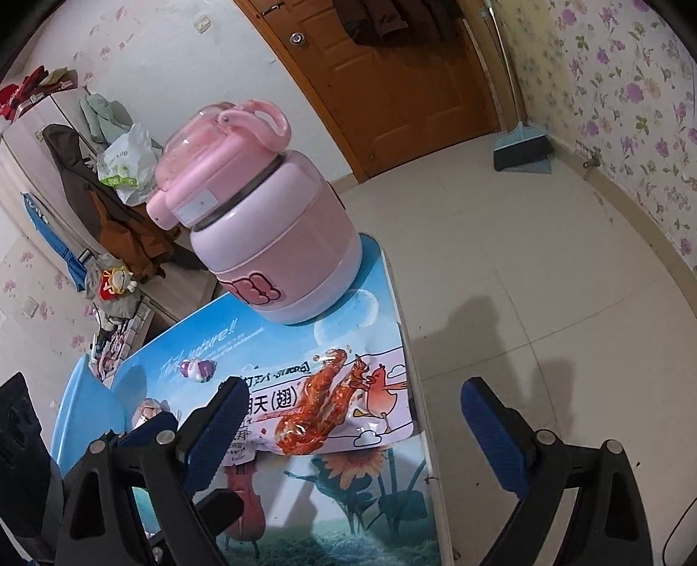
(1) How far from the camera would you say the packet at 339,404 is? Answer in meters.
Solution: The camera is separated from the packet at 339,404 by 0.132 meters.
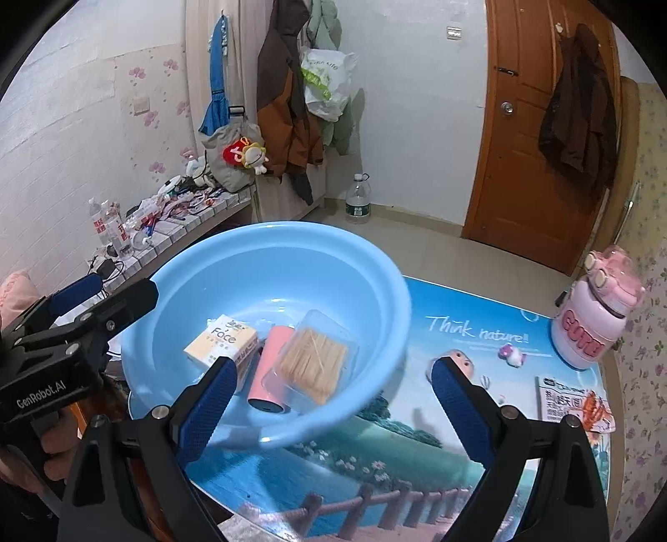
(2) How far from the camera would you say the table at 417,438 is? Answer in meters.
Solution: The camera is separated from the table at 417,438 by 0.192 meters.
